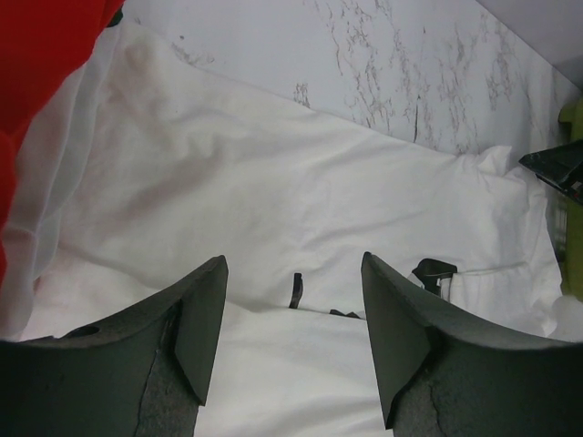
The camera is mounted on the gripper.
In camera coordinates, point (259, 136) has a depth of 30.2 cm.
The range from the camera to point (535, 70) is 55.7 cm.
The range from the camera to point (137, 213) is 25.0 cm.
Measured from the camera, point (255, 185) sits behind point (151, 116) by 4.2 cm.
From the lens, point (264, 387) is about 29.8 cm away.
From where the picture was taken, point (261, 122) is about 30.4 cm away.
